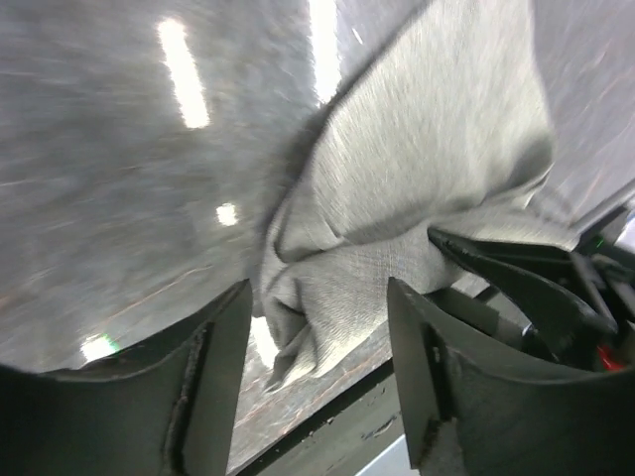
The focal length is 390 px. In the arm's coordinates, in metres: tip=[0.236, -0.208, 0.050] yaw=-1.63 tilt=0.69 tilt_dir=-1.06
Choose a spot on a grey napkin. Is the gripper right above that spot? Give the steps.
Grey napkin: at (438, 139)
Where the gripper would land: (266, 242)
Offset right in the picture ≈ 0.109 m
Offset up in the picture ≈ 0.030 m
Picture right, in the arm's axes = (cos(yaw), sin(yaw)) = (cos(-1.63), sin(-1.63)) = (-0.059, -0.998)
Picture up, in the arm's axes = (-sin(yaw), cos(yaw)) = (0.998, -0.059)
Move = offset right × picture right + offset up × picture up = 0.109 × (-0.059, -0.998) + 0.030 × (0.998, -0.059) = (0.024, -0.111) m
Target = tip + move = (0.236, -0.208) + (0.024, -0.111) = (0.260, -0.319) m
Length of the move = √(0.024² + (-0.111)²) = 0.114 m
Lined up (within 0.02 m)? 0.114 ≥ 0.02, so no
